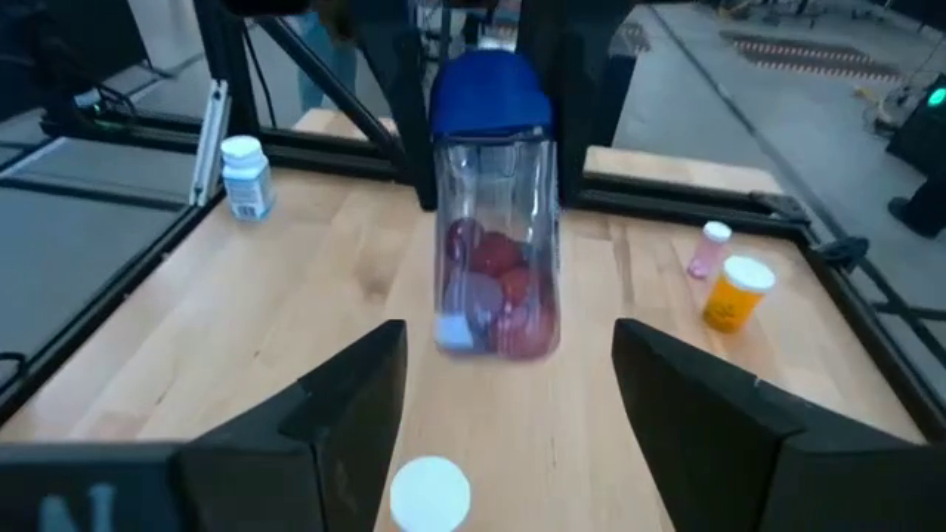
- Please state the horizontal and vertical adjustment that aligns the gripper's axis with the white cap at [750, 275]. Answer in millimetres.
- 249 mm right, then 111 mm down
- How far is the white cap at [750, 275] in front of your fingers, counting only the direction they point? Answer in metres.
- around 0.315 m
